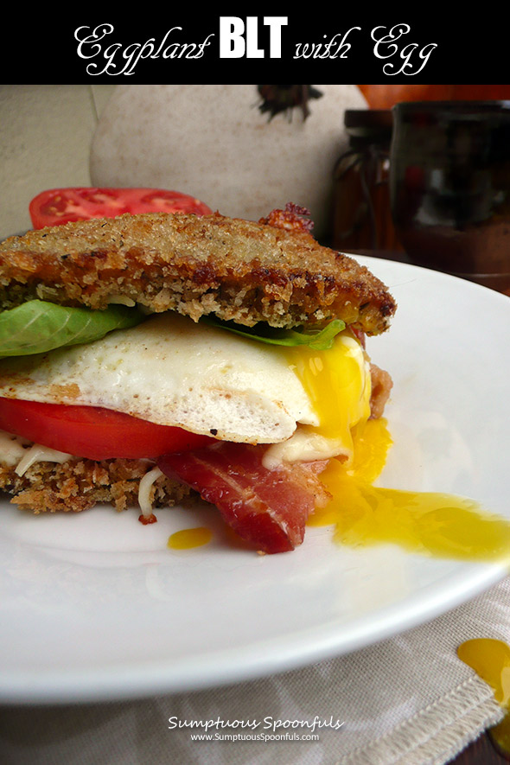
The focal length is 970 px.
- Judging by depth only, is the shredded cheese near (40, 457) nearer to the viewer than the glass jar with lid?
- Yes.
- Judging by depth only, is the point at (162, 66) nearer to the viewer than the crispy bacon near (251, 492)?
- No.
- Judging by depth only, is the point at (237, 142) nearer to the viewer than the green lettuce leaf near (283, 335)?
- No.
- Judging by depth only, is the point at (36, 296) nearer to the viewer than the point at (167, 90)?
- Yes.
